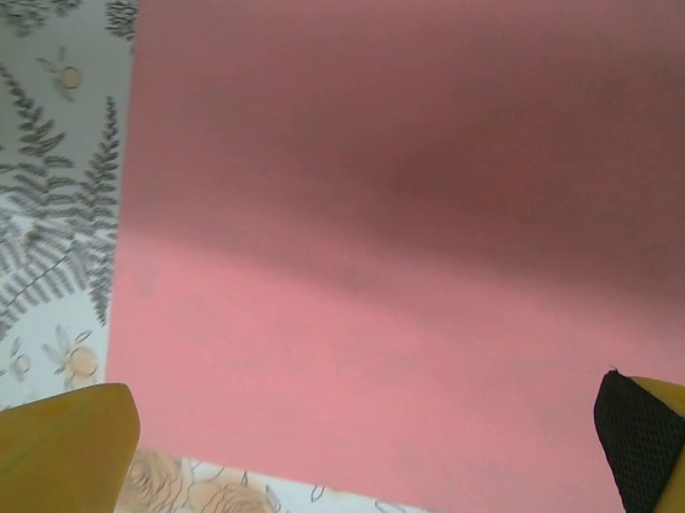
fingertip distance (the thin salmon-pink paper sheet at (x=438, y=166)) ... 8 cm
